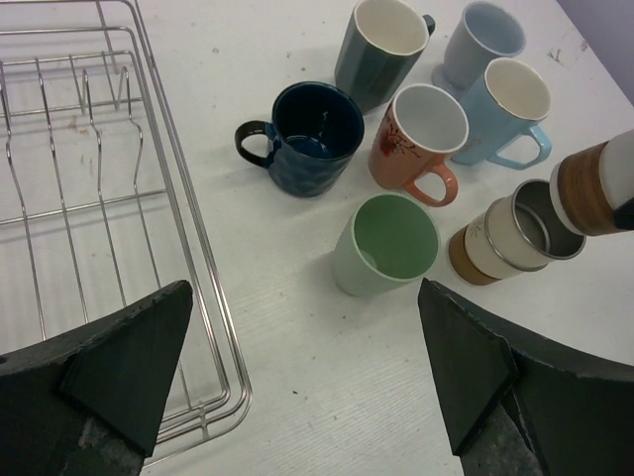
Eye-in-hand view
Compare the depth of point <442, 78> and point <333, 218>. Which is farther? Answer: Point <442, 78> sits farther back.
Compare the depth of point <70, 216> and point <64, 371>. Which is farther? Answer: Point <70, 216> sits farther back.
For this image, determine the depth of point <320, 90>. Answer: Close to 378 mm.
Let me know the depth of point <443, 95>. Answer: Its depth is about 388 mm.
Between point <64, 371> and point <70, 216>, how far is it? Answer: It's about 333 mm.
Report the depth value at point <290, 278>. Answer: Roughly 387 mm from the viewpoint.
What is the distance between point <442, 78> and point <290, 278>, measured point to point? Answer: Estimated: 350 mm.
